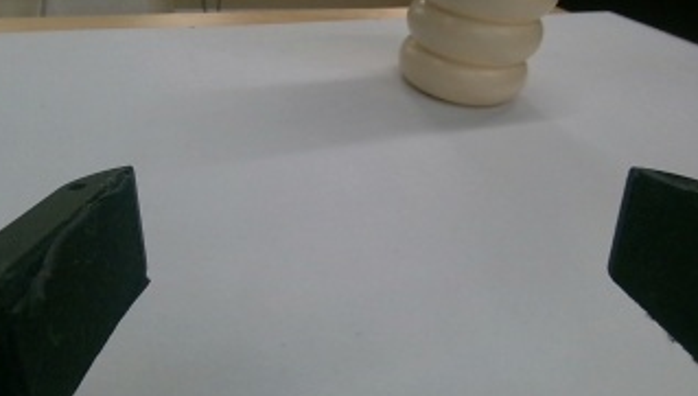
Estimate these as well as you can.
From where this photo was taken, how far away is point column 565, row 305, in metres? 0.220 m.
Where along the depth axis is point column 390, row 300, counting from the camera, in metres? 0.206 m.
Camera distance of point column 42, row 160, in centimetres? 24.4 cm.
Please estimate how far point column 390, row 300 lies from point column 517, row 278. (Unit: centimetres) 6.6 cm.
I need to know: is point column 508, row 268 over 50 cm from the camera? No.
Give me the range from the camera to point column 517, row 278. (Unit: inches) 9.0 in.
